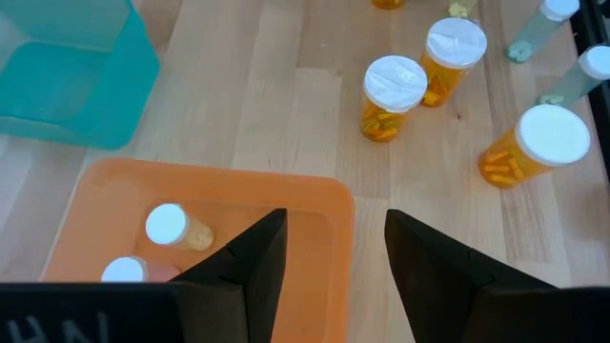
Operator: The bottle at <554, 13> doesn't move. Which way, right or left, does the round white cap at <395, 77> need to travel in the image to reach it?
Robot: right
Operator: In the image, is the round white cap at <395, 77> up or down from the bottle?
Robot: down
